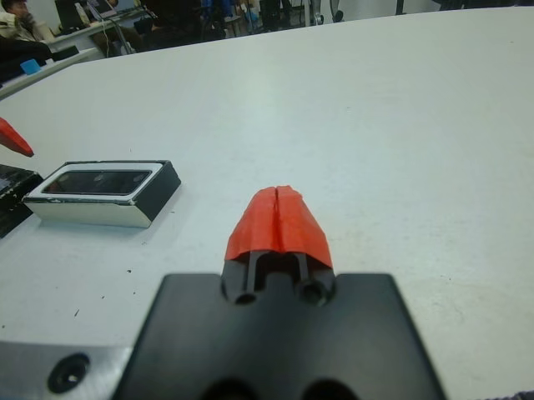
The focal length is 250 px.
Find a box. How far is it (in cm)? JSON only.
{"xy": [123, 193], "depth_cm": 16.0}
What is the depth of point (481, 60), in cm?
26.2
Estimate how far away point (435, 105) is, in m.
0.211
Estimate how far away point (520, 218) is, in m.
0.120
